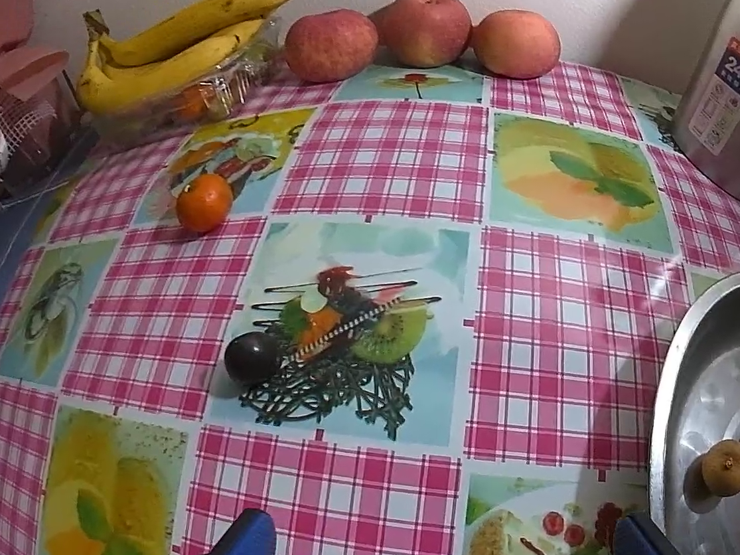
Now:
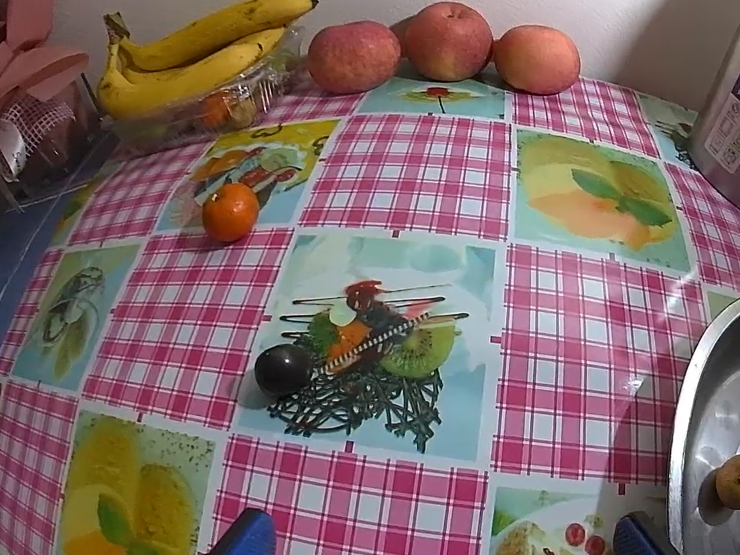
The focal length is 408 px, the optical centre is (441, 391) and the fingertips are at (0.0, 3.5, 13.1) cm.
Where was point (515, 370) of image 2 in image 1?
[489, 353]
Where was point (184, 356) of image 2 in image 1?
[158, 348]
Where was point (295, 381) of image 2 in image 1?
[265, 369]
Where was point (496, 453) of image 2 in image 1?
[470, 439]
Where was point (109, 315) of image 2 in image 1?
[87, 310]
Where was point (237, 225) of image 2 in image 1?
[210, 215]
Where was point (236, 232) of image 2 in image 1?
[209, 222]
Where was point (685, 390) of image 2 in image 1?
[666, 373]
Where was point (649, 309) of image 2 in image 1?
[629, 290]
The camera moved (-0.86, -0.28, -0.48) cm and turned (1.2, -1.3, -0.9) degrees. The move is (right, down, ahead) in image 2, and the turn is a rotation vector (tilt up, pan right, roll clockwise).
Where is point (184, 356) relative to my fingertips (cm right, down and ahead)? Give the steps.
Same point in image 1: (158, 348)
Lens distortion: too large to triangulate
Depth by eye ≈ 19.1 cm
Right of the camera ≈ -14.1 cm
Down from the camera ≈ -1.9 cm
From the fingertips = (right, down, depth) - fingertips = (-14.1, -1.9, 19.1) - (0.0, 3.5, 13.1) = (-14.1, -5.4, 6.0) cm
Between the fingers? no
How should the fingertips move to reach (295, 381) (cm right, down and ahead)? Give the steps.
Same point in image 1: (265, 369)
Lens distortion: too large to triangulate
Depth by eye ≈ 17.2 cm
Right of the camera ≈ -6.4 cm
Down from the camera ≈ -0.5 cm
From the fingertips = (right, down, depth) - fingertips = (-6.4, -0.5, 17.2) - (0.0, 3.5, 13.1) = (-6.4, -4.0, 4.1) cm
Between the fingers? no
